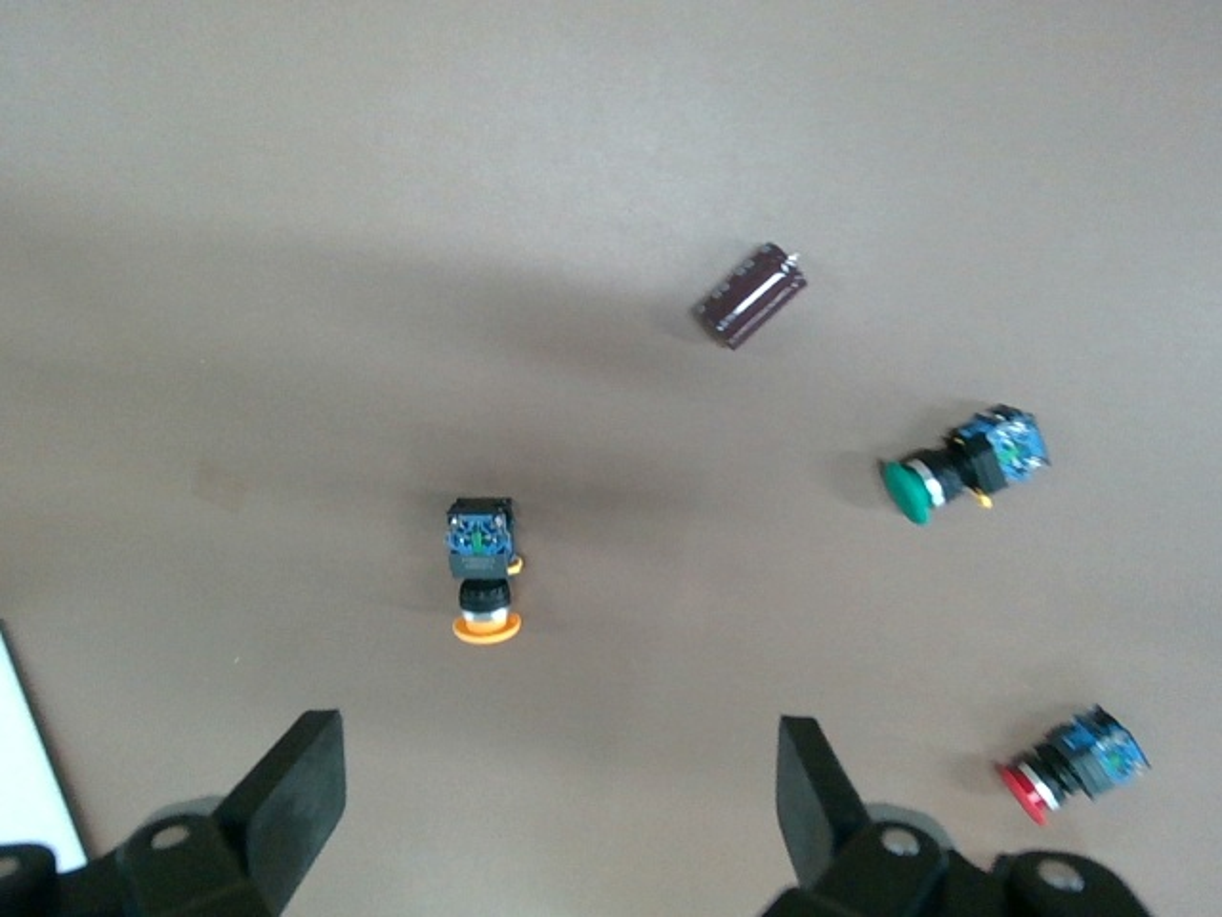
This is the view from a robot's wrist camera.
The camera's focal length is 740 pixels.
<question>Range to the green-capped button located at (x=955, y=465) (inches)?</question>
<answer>I'd say 15.8in.</answer>
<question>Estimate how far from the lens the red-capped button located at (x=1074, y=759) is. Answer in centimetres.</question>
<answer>The depth is 45.2cm.</answer>
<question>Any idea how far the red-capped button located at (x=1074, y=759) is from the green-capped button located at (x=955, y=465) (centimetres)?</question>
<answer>Straight line: 21.3cm.</answer>
